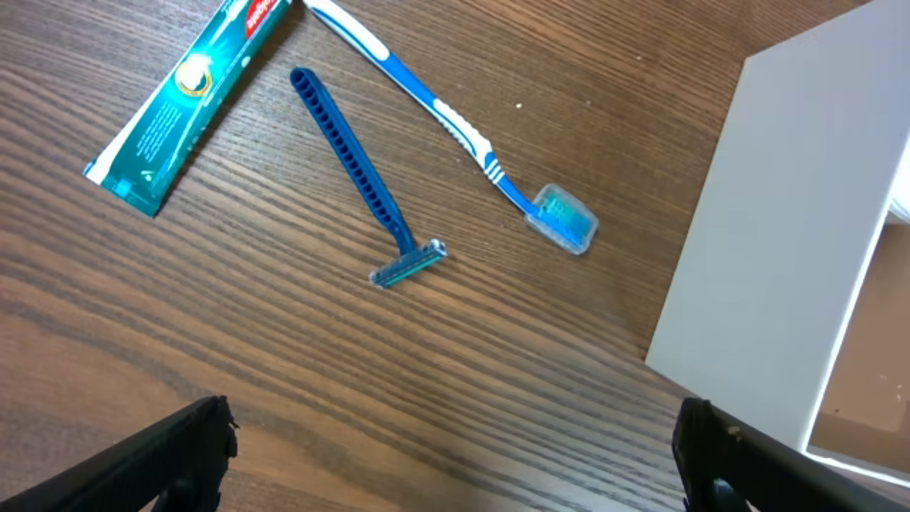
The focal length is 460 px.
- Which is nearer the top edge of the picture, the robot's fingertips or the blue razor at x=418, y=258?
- the blue razor at x=418, y=258
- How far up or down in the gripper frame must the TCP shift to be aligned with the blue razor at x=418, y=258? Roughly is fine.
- down: 1 inch
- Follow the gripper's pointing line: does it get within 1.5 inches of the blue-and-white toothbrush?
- no
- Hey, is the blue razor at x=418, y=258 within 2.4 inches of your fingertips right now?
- no
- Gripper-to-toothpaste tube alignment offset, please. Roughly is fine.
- left: 6 inches, up: 1 inch
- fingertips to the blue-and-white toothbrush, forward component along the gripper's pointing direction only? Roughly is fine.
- 6 inches
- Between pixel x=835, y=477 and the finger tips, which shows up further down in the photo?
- pixel x=835, y=477
